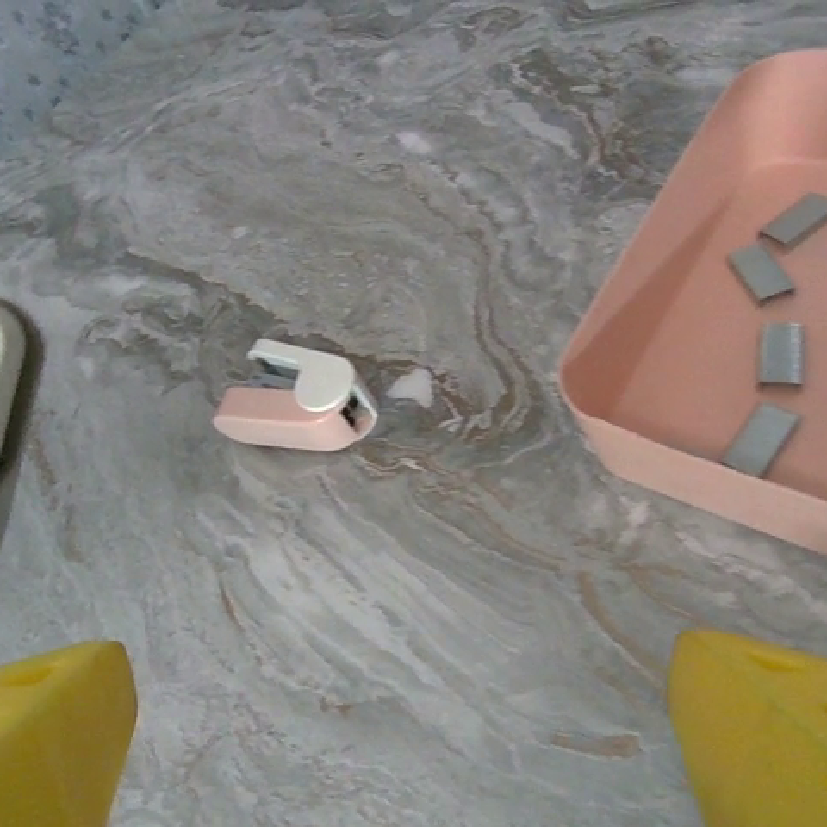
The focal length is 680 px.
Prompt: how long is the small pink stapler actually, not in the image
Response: 6.2 cm.

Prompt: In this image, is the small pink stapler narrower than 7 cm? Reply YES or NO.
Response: YES.

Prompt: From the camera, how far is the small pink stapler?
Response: 26.1 cm.

